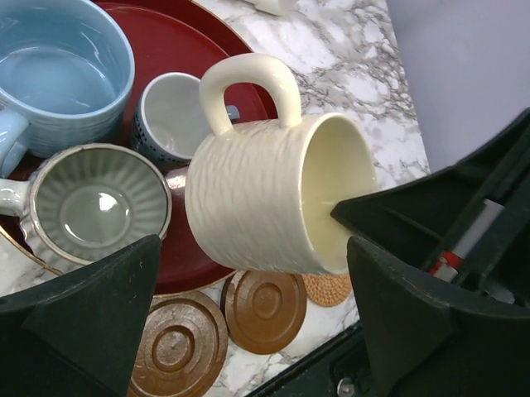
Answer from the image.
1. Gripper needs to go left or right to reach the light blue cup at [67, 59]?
Left
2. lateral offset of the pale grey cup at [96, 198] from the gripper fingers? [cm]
Left: 14.2 cm
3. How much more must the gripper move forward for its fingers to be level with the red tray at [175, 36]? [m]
About 0.281 m
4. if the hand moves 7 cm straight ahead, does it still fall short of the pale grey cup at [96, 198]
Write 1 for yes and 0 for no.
1
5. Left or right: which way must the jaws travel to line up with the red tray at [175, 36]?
Left
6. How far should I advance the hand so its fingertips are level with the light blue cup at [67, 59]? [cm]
About 19.0 cm
